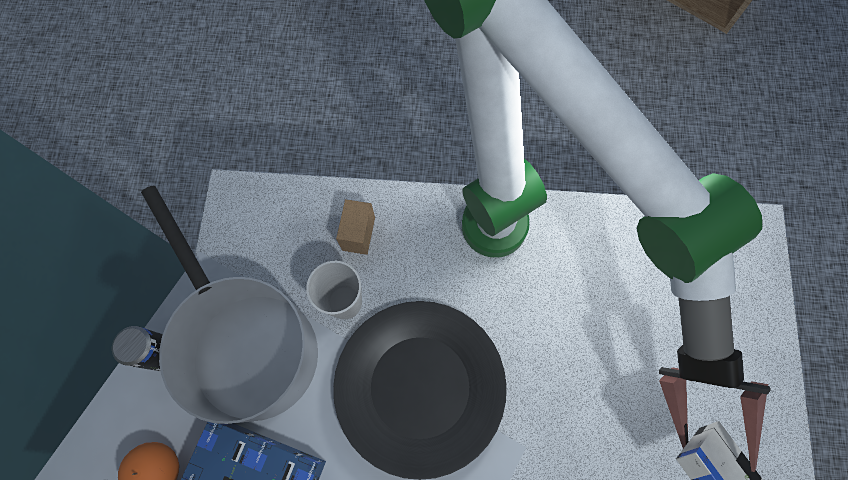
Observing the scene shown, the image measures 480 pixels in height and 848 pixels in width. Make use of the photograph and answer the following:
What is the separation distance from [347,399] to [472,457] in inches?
7.98

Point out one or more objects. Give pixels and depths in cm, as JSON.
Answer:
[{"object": "pot", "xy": [232, 342], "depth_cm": 91.2}, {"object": "box", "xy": [356, 227], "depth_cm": 90.1}]

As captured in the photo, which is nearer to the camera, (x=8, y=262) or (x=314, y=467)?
(x=314, y=467)

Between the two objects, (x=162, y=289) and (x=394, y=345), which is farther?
(x=162, y=289)

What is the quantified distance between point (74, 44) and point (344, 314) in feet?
6.14

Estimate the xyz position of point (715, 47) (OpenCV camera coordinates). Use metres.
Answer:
(1.028, -0.679, 2.051)

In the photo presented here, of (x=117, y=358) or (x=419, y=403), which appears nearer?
(x=117, y=358)

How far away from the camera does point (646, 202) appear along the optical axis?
591 mm

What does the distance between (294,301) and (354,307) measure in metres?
0.14

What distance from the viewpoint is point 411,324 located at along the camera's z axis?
0.91 metres

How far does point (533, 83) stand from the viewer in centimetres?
56.4

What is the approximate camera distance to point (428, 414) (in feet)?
2.88

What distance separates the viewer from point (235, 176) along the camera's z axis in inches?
39.47

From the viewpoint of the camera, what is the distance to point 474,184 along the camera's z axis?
0.81m

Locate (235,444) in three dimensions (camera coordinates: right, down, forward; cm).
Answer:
(-26.3, 28.5, 81.2)

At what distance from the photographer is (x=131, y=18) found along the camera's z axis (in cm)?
211.9

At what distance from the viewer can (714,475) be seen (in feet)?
2.13

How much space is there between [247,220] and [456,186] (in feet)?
1.17
